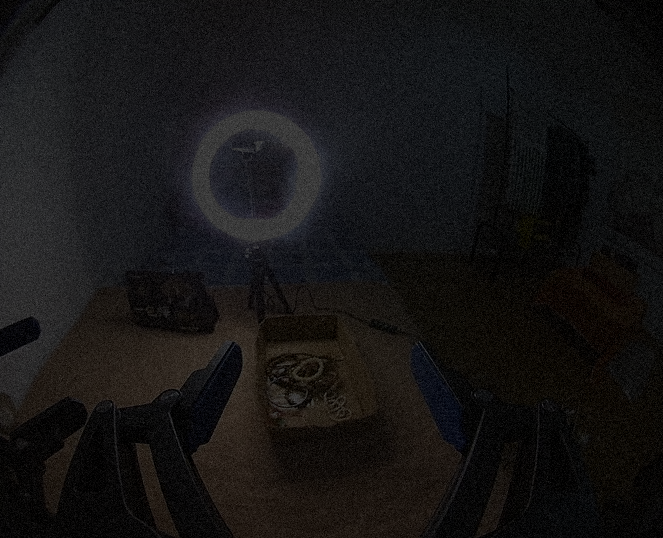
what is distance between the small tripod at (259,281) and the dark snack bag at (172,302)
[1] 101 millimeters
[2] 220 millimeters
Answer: [2] 220 millimeters
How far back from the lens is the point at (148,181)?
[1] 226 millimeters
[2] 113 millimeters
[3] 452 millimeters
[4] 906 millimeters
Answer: [4] 906 millimeters
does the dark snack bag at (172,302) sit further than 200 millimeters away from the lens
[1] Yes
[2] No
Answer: [1] Yes
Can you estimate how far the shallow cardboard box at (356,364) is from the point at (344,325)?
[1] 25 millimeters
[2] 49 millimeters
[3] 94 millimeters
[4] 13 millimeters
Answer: [3] 94 millimeters
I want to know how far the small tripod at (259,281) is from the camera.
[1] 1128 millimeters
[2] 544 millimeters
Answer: [2] 544 millimeters
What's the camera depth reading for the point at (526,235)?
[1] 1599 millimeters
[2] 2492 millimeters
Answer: [1] 1599 millimeters
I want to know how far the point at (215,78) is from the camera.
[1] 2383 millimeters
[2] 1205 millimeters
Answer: [2] 1205 millimeters
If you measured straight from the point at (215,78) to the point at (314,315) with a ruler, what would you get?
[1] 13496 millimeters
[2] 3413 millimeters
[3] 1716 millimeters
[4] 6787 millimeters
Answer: [3] 1716 millimeters
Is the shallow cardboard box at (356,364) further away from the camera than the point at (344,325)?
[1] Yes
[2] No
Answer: [2] No
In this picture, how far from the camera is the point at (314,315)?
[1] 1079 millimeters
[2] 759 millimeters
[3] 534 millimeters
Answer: [3] 534 millimeters
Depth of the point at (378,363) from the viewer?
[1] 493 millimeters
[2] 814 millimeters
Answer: [1] 493 millimeters
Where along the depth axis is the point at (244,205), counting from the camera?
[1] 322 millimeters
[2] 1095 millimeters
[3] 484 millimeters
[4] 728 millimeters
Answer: [3] 484 millimeters
